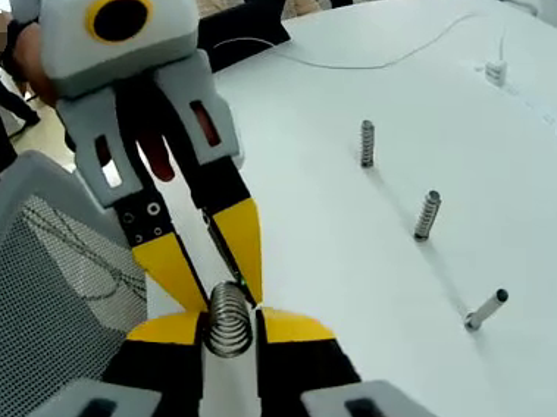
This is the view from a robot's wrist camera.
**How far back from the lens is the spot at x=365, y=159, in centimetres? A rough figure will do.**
around 34 centimetres

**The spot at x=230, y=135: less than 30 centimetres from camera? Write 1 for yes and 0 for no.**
1

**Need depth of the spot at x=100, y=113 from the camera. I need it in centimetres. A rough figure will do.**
around 12 centimetres

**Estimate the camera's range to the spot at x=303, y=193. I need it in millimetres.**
around 338 millimetres

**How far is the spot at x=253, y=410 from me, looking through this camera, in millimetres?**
around 205 millimetres

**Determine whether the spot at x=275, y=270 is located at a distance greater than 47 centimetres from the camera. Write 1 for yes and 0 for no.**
0

